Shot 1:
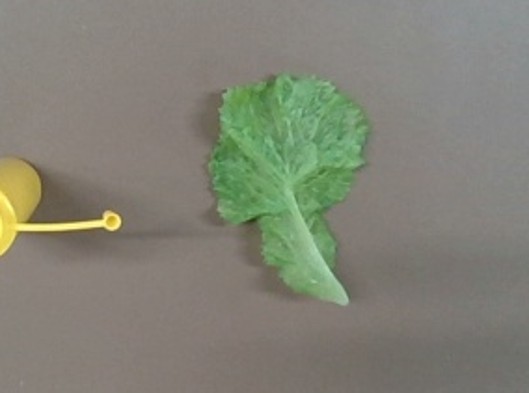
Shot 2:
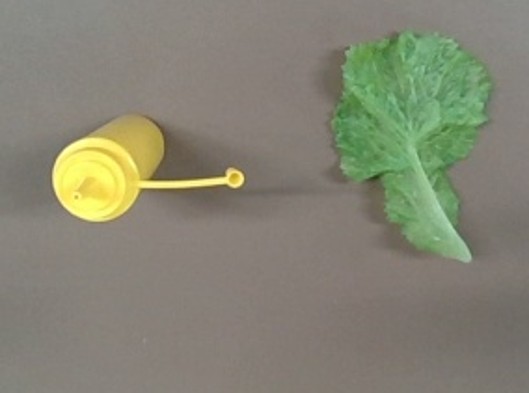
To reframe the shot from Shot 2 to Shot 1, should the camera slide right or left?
Right

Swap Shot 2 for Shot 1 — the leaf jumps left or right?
Left

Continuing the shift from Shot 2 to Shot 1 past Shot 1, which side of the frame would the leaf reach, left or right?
Left

